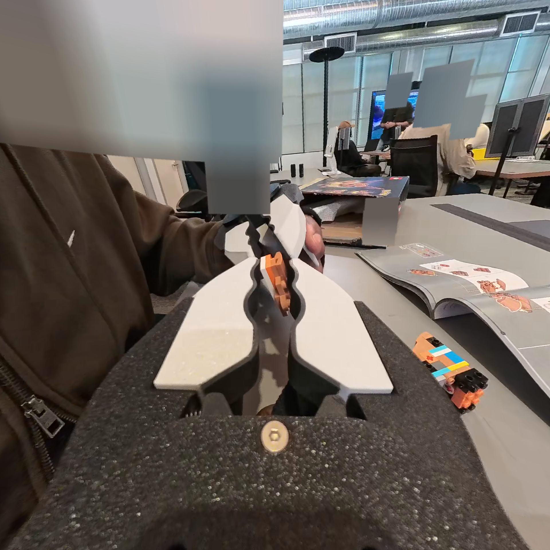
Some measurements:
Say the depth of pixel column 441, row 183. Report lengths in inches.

roughly 77.4 inches

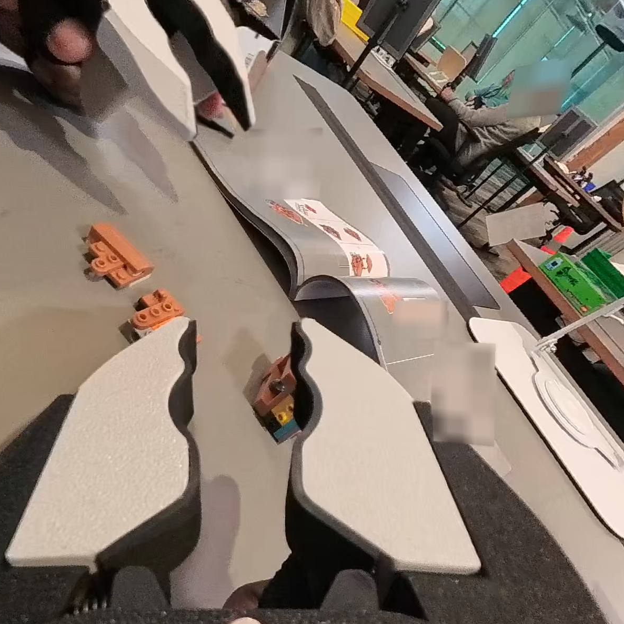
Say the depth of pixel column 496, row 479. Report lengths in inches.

roughly 3.2 inches

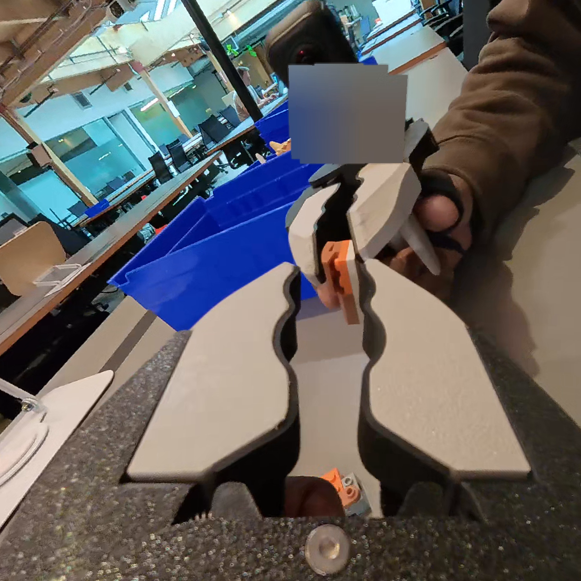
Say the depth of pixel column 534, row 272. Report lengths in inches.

roughly 9.6 inches

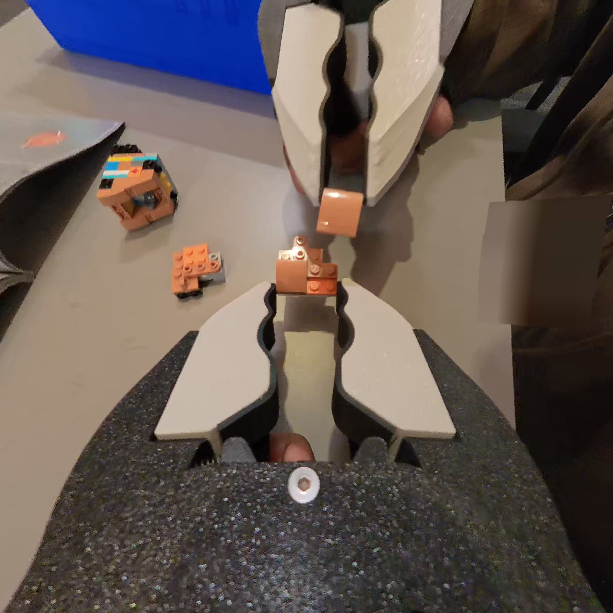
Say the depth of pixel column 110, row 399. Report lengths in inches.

roughly 6.0 inches

